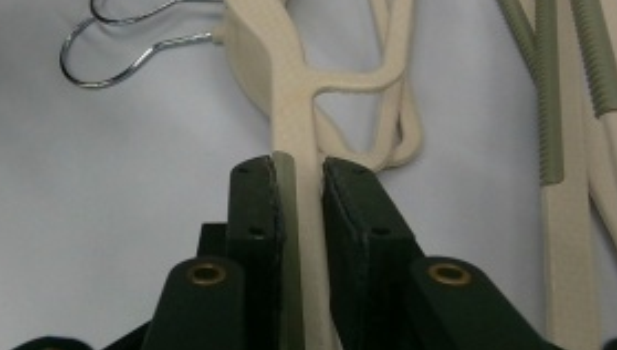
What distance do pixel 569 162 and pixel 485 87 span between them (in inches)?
1.71

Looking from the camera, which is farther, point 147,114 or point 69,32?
point 69,32

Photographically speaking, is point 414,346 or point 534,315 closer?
point 414,346

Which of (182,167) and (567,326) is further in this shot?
(182,167)

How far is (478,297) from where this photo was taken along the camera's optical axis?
6.6 centimetres

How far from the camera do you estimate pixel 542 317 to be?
0.130 meters

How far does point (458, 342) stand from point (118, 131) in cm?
17.2

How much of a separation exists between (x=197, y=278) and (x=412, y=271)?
0.101 feet

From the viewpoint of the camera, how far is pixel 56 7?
0.235 m

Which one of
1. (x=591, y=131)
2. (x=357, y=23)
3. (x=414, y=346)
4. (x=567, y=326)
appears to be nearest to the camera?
(x=414, y=346)

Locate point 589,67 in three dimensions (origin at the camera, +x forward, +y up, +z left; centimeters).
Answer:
(16.9, 3.6, -9.3)

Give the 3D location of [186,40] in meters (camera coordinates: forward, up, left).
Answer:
(0.210, 0.060, 0.055)

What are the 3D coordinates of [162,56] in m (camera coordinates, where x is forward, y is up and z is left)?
(0.210, 0.053, 0.066)

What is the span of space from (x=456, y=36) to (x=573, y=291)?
108mm

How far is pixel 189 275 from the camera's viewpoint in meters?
0.067

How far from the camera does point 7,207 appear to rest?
184 millimetres

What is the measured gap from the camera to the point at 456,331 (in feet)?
0.194

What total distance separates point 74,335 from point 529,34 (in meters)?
0.196

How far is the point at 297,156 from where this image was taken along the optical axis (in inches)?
3.72

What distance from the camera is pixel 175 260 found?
0.166m

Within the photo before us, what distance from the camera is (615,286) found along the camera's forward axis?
0.131m

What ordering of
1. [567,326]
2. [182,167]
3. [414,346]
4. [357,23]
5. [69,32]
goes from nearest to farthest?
[414,346] → [567,326] → [182,167] → [357,23] → [69,32]

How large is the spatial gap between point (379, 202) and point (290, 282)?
0.021 metres
